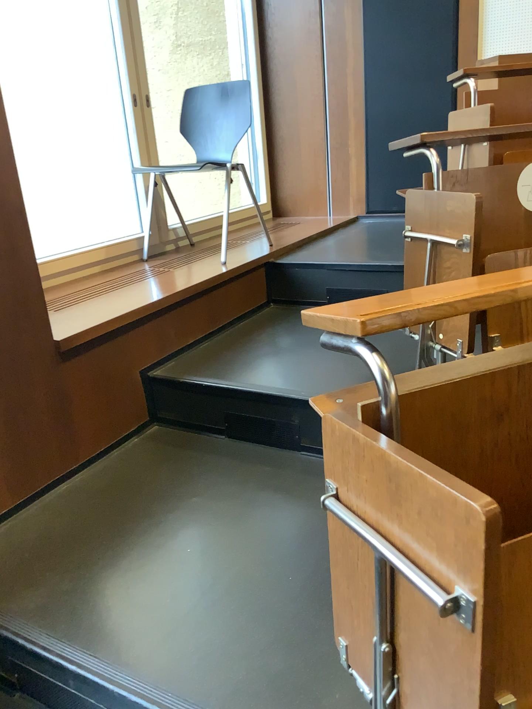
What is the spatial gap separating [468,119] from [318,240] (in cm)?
111

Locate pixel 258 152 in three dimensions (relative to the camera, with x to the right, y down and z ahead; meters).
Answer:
(-0.05, -1.37, 4.16)

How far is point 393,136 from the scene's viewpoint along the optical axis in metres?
3.72

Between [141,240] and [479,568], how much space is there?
2715mm

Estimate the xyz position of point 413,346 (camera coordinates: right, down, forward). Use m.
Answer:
(0.50, 0.00, 2.00)

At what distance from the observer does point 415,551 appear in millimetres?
663

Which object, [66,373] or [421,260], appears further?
[66,373]

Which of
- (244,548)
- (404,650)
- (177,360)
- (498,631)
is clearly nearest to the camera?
(498,631)

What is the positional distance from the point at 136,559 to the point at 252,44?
11.4 ft

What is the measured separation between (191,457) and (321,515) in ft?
2.03

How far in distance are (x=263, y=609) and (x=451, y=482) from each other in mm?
894

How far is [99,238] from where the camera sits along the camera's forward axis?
287 centimetres

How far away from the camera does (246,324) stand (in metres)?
2.73

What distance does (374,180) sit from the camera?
152 inches

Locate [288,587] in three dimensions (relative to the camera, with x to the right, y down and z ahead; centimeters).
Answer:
(6, 57, 140)

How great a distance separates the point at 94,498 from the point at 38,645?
0.55 m

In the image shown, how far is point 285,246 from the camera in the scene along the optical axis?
3375 millimetres

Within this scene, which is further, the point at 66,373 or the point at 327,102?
the point at 327,102

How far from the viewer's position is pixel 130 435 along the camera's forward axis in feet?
7.24

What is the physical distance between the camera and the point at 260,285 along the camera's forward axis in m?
3.02

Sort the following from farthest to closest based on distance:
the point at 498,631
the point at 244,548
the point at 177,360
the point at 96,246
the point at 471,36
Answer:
the point at 471,36, the point at 96,246, the point at 177,360, the point at 244,548, the point at 498,631

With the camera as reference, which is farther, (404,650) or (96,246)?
(96,246)

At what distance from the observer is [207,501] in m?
1.77
